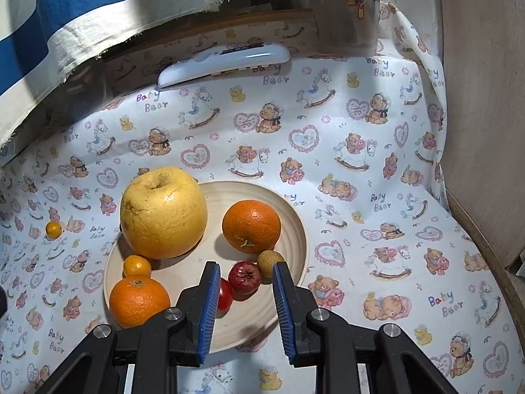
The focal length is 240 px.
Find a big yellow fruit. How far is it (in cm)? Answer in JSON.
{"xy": [163, 203], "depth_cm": 19.1}
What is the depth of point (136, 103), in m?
0.232
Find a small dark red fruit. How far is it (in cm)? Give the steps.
Position in the image: (245, 278)
Edge pixels: (237, 293), (252, 262)
Apparent size = √((252 − 237)² + (293 − 262)²) = 34 px
Physical size ≈ 2.7 cm
Depth = focal length × physical size ÷ apparent size = 240 × 2.7 ÷ 34 = 19.1 cm
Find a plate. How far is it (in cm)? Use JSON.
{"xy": [249, 317], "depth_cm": 17.1}
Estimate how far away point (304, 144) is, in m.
0.273
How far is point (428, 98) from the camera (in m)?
0.218
